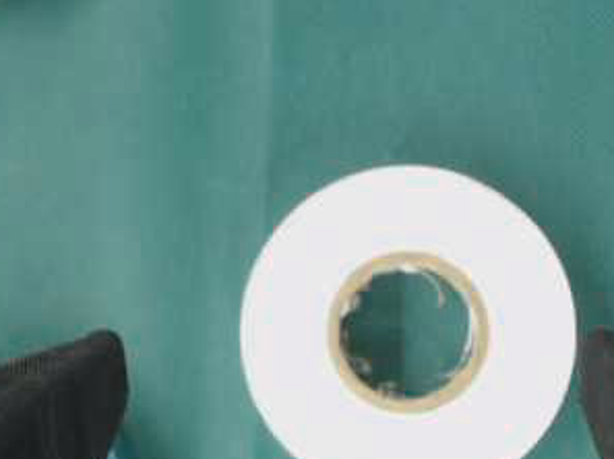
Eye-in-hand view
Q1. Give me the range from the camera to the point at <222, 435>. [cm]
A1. About 31.9 centimeters

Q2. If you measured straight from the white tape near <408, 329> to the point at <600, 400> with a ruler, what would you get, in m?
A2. About 0.177 meters

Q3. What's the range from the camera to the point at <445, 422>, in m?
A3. About 0.298 meters

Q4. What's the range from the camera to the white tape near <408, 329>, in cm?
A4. About 31.6 centimeters

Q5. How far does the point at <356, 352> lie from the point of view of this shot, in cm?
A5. About 31.6 centimeters

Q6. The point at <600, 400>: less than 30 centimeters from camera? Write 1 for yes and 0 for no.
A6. 1

